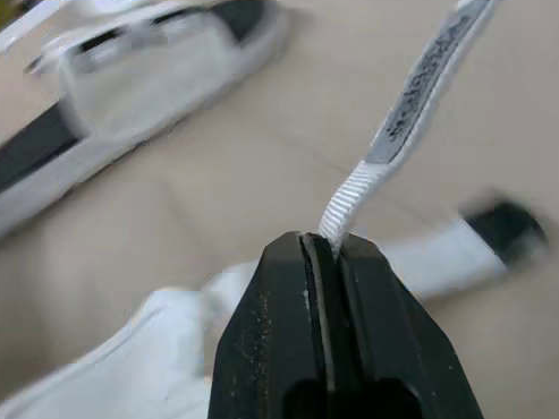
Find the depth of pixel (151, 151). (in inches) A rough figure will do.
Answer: Somewhere near 12 inches.
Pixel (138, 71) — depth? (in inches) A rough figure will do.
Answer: Its depth is about 11 inches.
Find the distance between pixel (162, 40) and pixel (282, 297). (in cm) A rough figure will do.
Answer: Looks like 24 centimeters.
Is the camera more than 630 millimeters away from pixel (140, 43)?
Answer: No.
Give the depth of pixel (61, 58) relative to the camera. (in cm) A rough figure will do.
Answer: About 25 centimeters from the camera.
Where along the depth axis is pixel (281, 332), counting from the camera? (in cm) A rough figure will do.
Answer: 6 centimeters, roughly.
